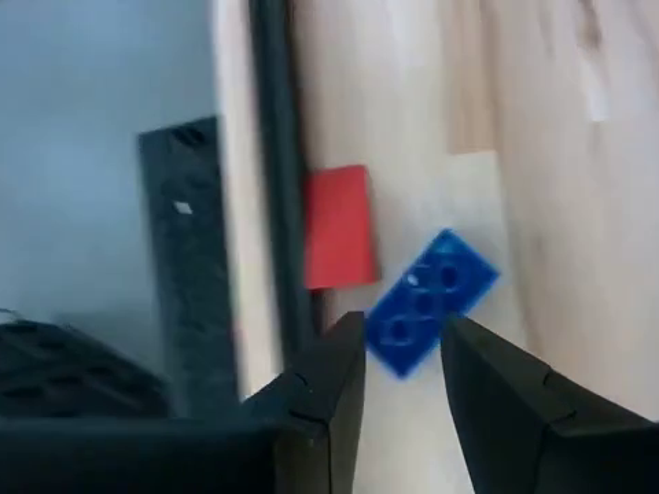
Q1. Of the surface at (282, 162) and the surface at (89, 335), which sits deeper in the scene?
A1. the surface at (89, 335)

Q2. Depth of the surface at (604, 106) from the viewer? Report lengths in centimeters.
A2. 19.9 cm

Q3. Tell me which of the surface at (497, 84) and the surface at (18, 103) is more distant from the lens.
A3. the surface at (18, 103)

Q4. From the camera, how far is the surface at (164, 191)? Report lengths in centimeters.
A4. 56.3 cm

